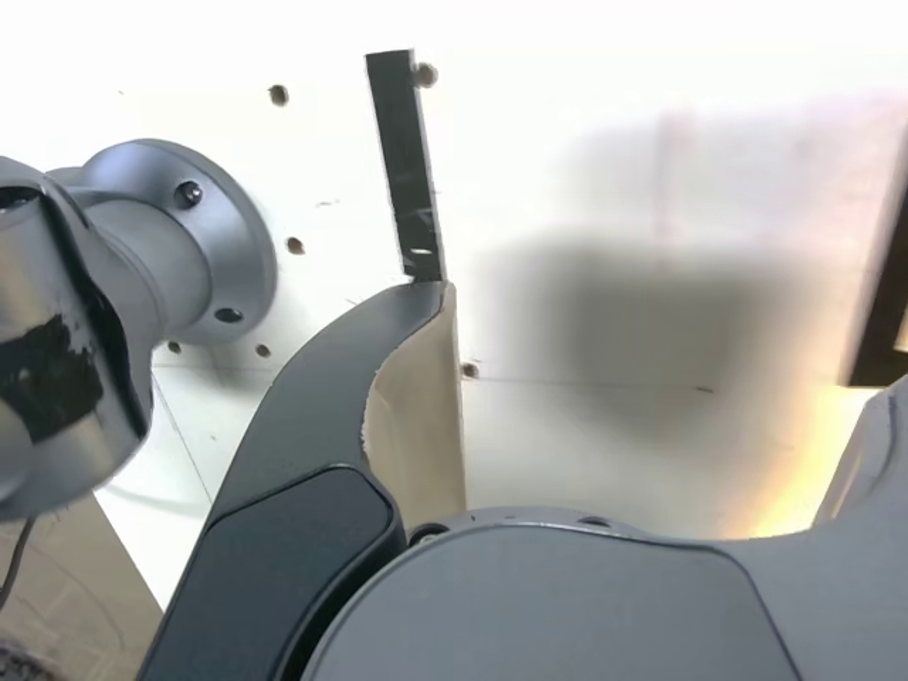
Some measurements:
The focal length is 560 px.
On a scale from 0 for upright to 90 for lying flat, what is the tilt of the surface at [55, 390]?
10 degrees.
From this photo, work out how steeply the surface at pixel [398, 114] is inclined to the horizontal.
1 degree.
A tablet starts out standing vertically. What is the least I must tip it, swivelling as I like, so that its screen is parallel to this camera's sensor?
56 degrees.
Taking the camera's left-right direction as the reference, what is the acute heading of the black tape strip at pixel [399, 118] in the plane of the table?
82 degrees.
